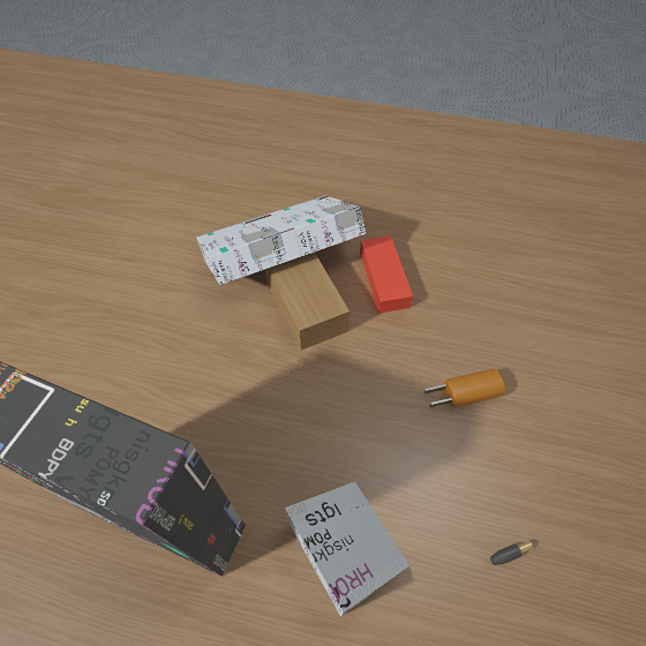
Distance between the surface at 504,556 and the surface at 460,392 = 5 in
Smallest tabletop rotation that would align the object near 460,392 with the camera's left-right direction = 14°
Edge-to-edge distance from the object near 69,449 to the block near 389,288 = 9 in
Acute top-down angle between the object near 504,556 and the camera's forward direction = 70°
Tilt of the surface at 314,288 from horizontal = 0°
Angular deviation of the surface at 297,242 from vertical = 33°
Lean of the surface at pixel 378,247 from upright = 90°
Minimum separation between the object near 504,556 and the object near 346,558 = 2 in
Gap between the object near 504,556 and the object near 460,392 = 4 in
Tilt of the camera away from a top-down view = 33°
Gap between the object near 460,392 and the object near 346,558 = 3 in
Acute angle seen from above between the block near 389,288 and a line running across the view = 79°
